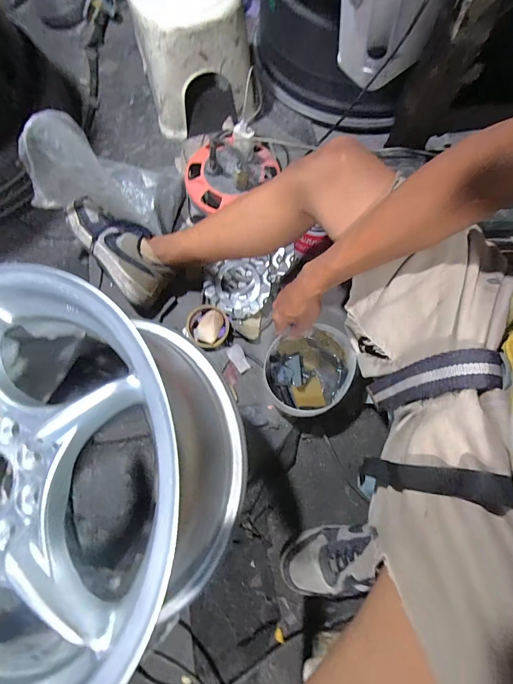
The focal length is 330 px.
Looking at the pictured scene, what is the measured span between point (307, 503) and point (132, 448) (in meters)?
0.339

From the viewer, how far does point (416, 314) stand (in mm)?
396

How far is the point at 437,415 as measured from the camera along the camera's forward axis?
1.045 ft

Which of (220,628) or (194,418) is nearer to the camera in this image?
(194,418)

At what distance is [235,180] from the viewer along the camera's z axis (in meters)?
0.648

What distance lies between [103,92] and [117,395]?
0.890 meters

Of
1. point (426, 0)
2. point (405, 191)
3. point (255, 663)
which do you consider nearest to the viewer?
point (405, 191)

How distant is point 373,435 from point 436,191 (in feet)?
1.415

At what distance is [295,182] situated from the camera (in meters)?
0.487

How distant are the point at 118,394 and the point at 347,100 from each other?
847 millimetres

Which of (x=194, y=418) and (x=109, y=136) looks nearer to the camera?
(x=194, y=418)

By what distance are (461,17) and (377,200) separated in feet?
0.808

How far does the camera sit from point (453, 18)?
0.437 m

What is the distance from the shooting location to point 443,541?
27.5cm

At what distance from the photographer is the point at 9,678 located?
0.955 ft

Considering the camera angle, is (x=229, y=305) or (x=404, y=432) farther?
(x=229, y=305)

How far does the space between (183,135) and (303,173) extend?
1.589ft

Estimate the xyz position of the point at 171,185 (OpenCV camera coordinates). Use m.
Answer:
(-0.180, -0.333, 0.699)

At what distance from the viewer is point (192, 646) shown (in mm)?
512

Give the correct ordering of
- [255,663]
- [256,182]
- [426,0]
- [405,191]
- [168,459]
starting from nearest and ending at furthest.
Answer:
[168,459]
[405,191]
[426,0]
[255,663]
[256,182]

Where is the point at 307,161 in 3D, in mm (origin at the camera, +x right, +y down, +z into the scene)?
(73, -259, 474)

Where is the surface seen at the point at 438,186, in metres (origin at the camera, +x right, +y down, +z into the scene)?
(0.180, -0.154, 0.326)

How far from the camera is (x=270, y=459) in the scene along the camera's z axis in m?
0.605
